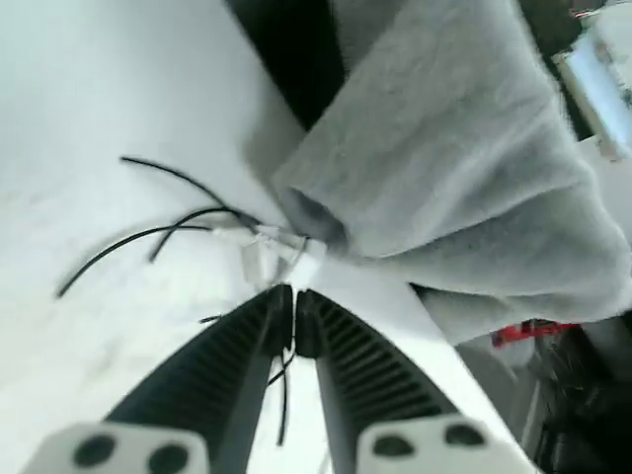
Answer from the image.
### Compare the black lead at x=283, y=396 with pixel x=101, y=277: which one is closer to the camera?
Looks like pixel x=101, y=277.

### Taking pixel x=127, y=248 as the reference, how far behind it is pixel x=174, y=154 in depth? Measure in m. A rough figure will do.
About 0.05 m.

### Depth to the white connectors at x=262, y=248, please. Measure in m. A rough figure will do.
I'd say 0.39 m.

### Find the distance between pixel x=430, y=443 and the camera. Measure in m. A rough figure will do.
It's 0.08 m away.

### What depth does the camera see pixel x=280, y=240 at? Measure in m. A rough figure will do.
It's about 0.40 m away.

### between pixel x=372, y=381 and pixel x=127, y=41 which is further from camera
That would be pixel x=127, y=41.

